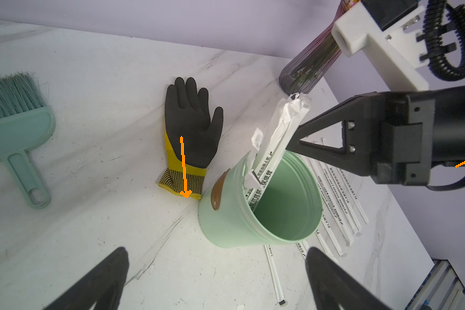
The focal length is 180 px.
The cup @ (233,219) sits 10.8 centimetres from the gripper's fingertips.
